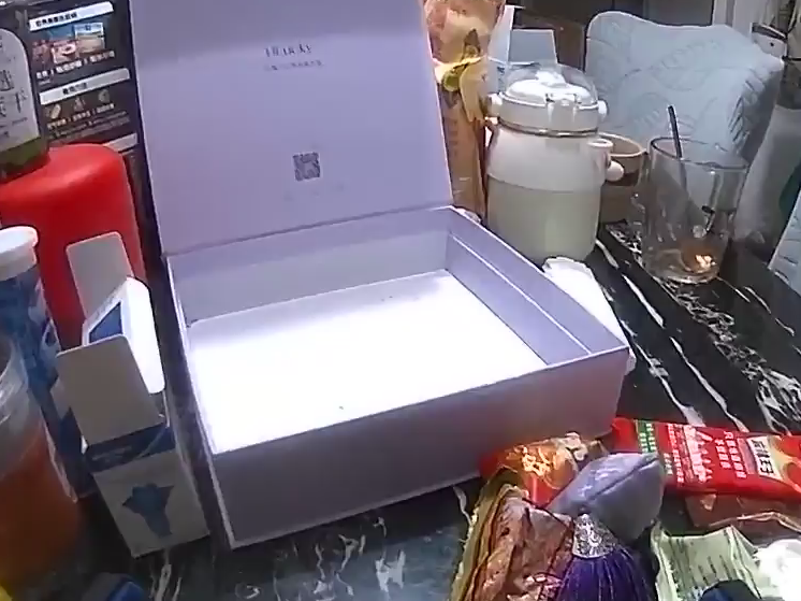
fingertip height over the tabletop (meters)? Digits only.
0.137
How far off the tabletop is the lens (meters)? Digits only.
0.244
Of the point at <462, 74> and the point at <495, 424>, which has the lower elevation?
point at <495, 424>
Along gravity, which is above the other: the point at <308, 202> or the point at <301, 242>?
point at <308, 202>
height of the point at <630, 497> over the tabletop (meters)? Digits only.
0.059
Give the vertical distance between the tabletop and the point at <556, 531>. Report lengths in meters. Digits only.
0.050
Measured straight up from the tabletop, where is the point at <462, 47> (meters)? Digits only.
0.174
